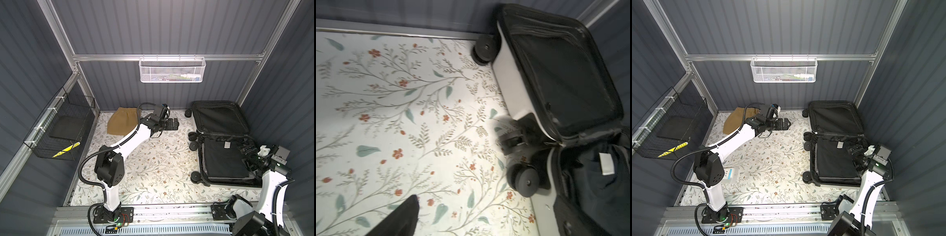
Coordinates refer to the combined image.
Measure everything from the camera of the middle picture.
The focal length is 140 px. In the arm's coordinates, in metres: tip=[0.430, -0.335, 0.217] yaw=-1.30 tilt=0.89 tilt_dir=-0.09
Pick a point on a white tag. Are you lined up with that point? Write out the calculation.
White tag: pixel (606, 164)
Going straight down, the gripper lands at: (443, 186)
Error right in the picture ≈ 0.362 m
Error up in the picture ≈ 0.041 m
Picture right, in the arm's axes = (cos(yaw), sin(yaw)) = (cos(-1.30), sin(-1.30)) = (0.267, -0.964)
Picture up, in the arm's axes = (-sin(yaw), cos(yaw)) = (0.964, 0.267)
Move = error right × picture right + error up × picture up = 0.362 × (0.267, -0.964) + 0.041 × (0.964, 0.267) = (0.136, -0.338) m
Goal = tip + move = (0.430, -0.335) + (0.136, -0.338) = (0.566, -0.673) m
Length of the move = √(0.136² + (-0.338)²) = 0.364 m
Lined up (within 0.02 m)? 0.364 ≥ 0.02, so no
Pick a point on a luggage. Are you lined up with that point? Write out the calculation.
Luggage: pixel (514, 85)
Going straight down, the gripper lands at: (443, 186)
Error right in the picture ≈ 0.126 m
Error up in the picture ≈ 0.196 m
Picture right, in the arm's axes = (cos(yaw), sin(yaw)) = (cos(-1.30), sin(-1.30)) = (0.267, -0.964)
Picture up, in the arm's axes = (-sin(yaw), cos(yaw)) = (0.964, 0.267)
Move = error right × picture right + error up × picture up = 0.126 × (0.267, -0.964) + 0.196 × (0.964, 0.267) = (0.223, -0.069) m
Goal = tip + move = (0.430, -0.335) + (0.223, -0.069) = (0.653, -0.404) m
Length of the move = √(0.223² + (-0.069)²) = 0.233 m
Lined up (within 0.02 m)? 0.233 ≥ 0.02, so no
